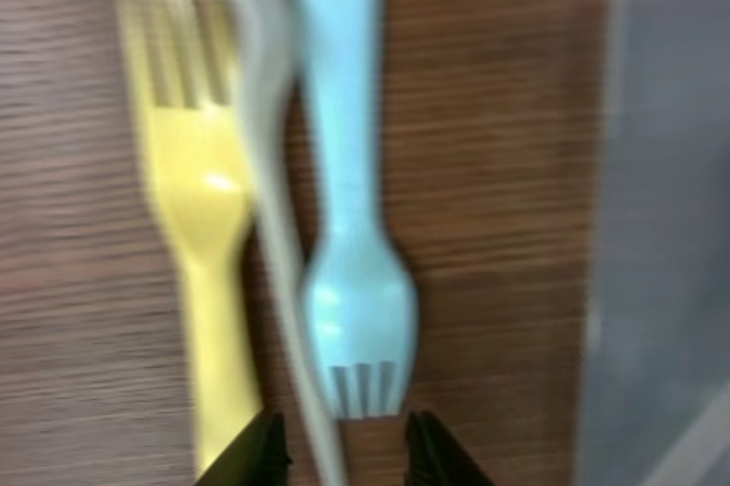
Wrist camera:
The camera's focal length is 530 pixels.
- Up/down to aim the fingers at the yellow fork at column 176, row 29 (camera frame): Up.
- fingertips to the light blue fork at column 359, row 289: 40 millimetres.
- the yellow fork at column 176, row 29 forward distance from tips along the tool axis: 54 millimetres.
- left or right from the fingertips to the yellow fork at column 176, row 29: Left.
